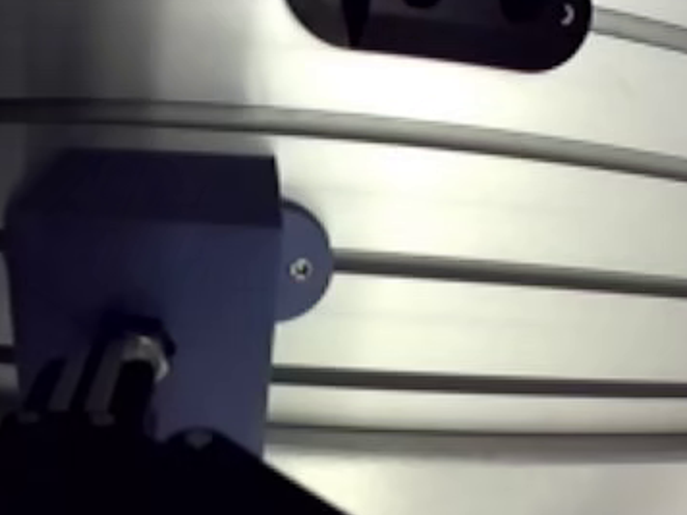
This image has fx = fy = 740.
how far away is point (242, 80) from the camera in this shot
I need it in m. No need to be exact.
0.24 metres.
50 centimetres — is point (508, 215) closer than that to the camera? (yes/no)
Yes.
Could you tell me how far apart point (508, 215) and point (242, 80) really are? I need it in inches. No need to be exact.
4 inches.
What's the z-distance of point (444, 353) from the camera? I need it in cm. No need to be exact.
29 centimetres.
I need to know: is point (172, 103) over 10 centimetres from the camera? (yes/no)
Yes.
